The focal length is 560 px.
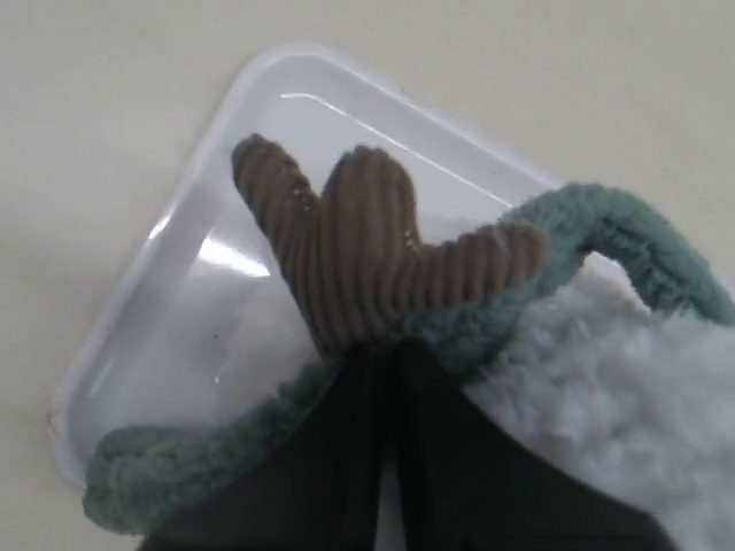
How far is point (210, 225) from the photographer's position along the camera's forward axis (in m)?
0.231

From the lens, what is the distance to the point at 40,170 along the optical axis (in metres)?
0.220

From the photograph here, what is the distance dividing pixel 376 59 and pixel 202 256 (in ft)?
0.373

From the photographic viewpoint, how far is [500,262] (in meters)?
0.108

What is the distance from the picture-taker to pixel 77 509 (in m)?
0.215

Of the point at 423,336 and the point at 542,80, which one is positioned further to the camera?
the point at 542,80

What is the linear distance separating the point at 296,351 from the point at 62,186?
0.112 m

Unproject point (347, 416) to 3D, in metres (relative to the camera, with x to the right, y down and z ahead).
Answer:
(-0.003, 0.025, 0.085)

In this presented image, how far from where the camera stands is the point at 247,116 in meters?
0.236

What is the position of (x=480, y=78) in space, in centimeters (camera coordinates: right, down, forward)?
(5.2, -8.0, 25.9)

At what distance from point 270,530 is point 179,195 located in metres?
0.193

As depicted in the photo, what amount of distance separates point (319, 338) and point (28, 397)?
152mm

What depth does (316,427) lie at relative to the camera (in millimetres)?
82

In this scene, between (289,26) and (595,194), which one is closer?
(595,194)

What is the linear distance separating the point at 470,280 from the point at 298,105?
0.513 ft

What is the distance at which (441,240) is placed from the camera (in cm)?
25.0

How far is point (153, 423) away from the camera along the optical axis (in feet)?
0.728

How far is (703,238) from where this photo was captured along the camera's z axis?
28.0 cm

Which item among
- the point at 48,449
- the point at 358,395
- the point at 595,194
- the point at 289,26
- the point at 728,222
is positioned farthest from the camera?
the point at 728,222

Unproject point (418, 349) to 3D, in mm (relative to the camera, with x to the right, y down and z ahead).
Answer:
(10, 19, 111)

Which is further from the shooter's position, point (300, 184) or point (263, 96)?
point (263, 96)

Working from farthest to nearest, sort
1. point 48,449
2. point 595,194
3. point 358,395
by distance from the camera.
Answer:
point 48,449
point 595,194
point 358,395

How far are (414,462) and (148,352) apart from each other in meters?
0.164
